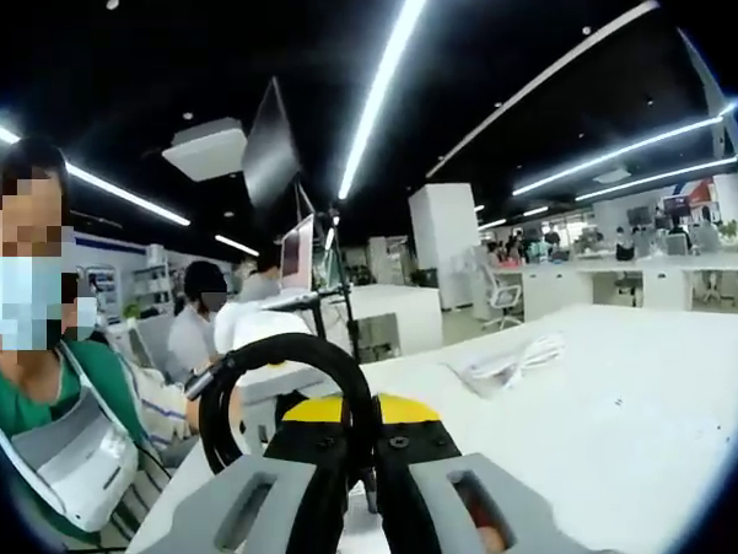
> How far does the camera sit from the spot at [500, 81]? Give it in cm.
It's 188.1 centimeters away.
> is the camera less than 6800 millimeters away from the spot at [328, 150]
yep
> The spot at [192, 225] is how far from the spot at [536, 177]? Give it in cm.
It's about 713.5 centimeters.
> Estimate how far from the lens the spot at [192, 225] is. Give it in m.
The camera is 4.447 meters from the spot at [192, 225].
